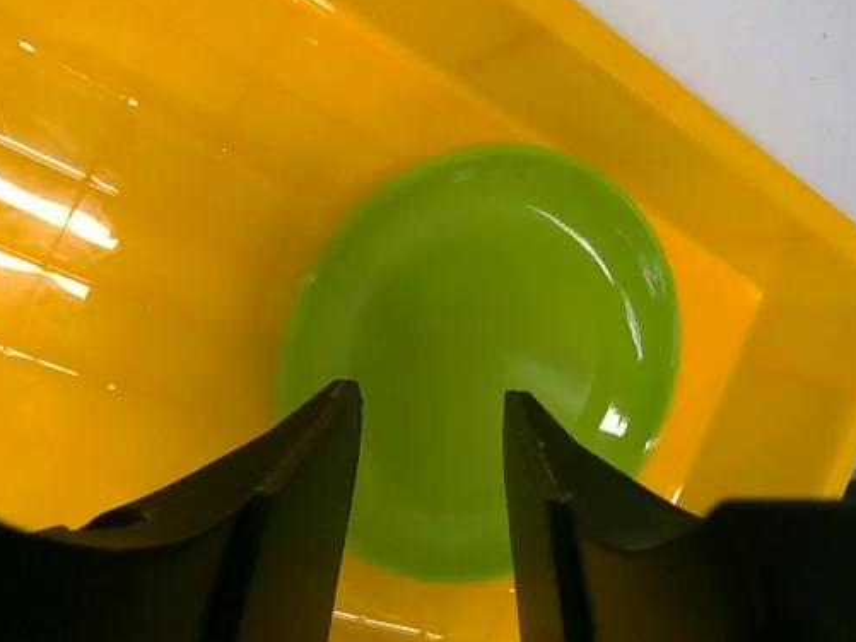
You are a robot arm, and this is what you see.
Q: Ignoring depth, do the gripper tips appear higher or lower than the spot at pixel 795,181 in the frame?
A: lower
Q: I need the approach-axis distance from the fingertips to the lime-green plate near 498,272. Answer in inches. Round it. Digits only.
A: 3
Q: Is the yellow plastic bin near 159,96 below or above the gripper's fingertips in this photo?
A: above
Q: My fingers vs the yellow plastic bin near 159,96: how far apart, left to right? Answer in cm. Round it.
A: 8 to the left
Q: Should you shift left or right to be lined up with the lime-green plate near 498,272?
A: right
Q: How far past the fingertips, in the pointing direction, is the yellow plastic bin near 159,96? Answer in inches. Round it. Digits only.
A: 4
